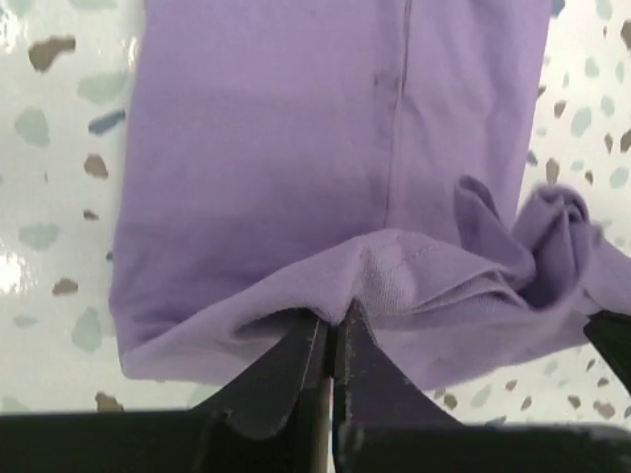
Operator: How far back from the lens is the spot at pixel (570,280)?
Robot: approx. 0.189 metres
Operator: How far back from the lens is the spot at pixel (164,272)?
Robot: approx. 0.247 metres
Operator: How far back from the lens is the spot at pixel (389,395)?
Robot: approx. 0.080 metres
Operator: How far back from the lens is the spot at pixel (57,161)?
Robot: approx. 0.227 metres
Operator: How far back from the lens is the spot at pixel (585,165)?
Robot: approx. 0.334 metres
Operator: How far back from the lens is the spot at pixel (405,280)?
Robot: approx. 0.158 metres
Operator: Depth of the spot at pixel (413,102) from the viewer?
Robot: approx. 0.279 metres
